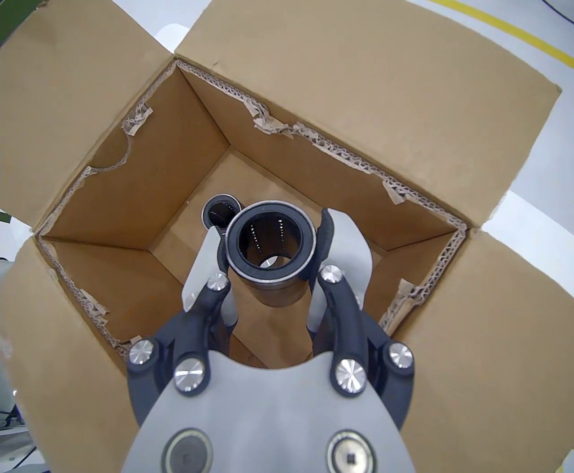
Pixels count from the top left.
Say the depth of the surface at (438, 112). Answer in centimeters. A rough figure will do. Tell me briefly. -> The surface at (438, 112) appears at a camera distance of 14 centimeters.
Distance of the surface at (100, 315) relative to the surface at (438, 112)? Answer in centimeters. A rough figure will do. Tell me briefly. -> The surface at (438, 112) and the surface at (100, 315) are 31 centimeters apart.
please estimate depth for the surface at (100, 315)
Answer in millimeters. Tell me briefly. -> The estimated depth of the surface at (100, 315) from the camera is 171 millimeters.
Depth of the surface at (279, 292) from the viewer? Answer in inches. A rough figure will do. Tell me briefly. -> The camera sees the surface at (279, 292) at a depth of 4 inches.
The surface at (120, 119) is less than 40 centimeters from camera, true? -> yes
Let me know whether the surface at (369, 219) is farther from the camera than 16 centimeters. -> yes
